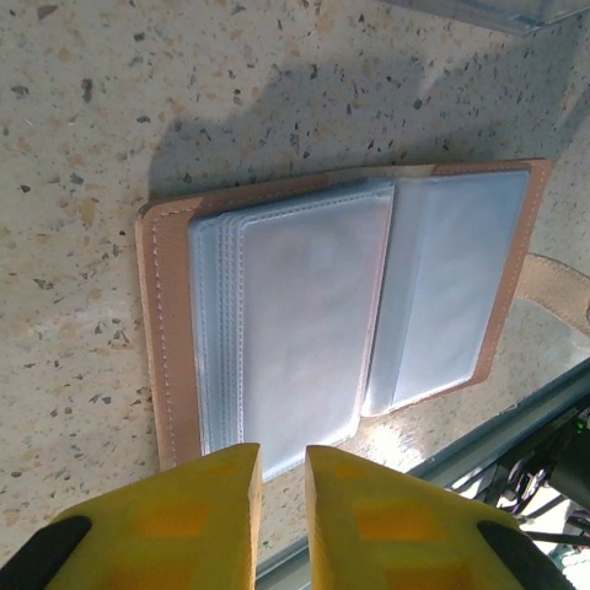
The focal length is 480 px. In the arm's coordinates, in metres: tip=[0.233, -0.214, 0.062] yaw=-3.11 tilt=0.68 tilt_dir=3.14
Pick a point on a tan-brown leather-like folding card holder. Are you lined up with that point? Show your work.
Tan-brown leather-like folding card holder: at (169, 333)
Where the gripper would land if lowered straight down: (172, 359)
Offset right in the image: about 0.000 m
Offset up in the image: about 0.008 m
Image right, in the arm's axes = (cos(yaw), sin(yaw)) = (cos(-3.11), sin(-3.11)) = (-1.000, -0.032)
Image up, in the arm's axes = (-sin(yaw), cos(yaw)) = (0.032, -1.000)
Move = offset right * image right + offset up * image up = 0.000 * (-1.000, -0.032) + 0.008 * (0.032, -1.000) = (0.000, -0.008) m
Goal = tip + move = (0.233, -0.214) + (0.000, -0.008) = (0.233, -0.222) m
Length of the move = sqrt(0.000^2 + (-0.008)^2) = 0.008 m
Lined up (within 0.02 m)? 0.008 < 0.02, so yes
